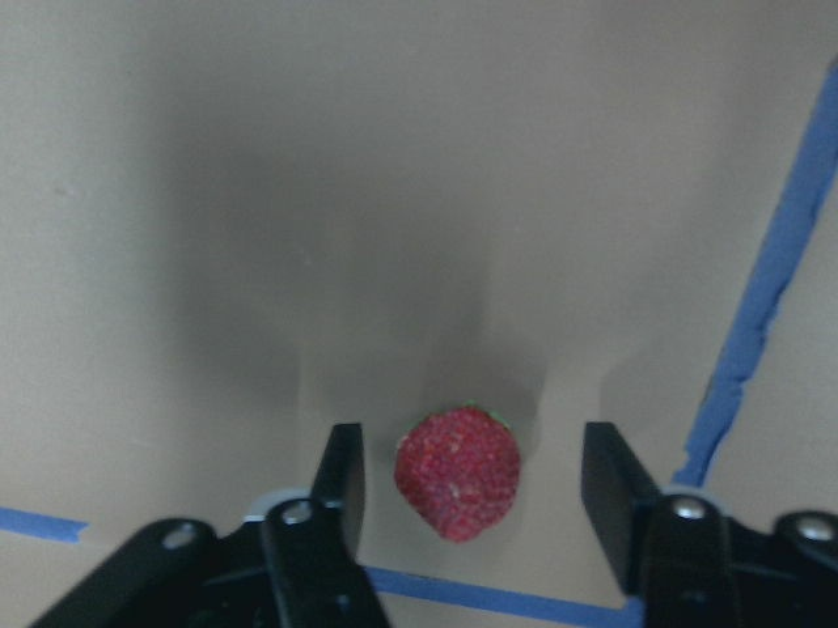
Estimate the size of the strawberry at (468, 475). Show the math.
Actual size ≈ 3.2 cm
Edges: (419, 424), (505, 514)
Size in the image = sqrt((505 - 419)^2 + (514 - 424)^2) = 124 px
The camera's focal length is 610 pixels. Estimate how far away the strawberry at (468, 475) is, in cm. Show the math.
Distance = focal length * actual size / size in the image = 610 * 3.2 / 124 = 15.7 cm
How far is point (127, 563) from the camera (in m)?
0.096
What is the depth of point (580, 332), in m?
0.155
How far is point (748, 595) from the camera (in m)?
0.095
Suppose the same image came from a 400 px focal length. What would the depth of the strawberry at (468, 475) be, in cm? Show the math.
Distance = focal length * actual size / size in the image = 400 * 3.2 / 124 = 10.3 cm
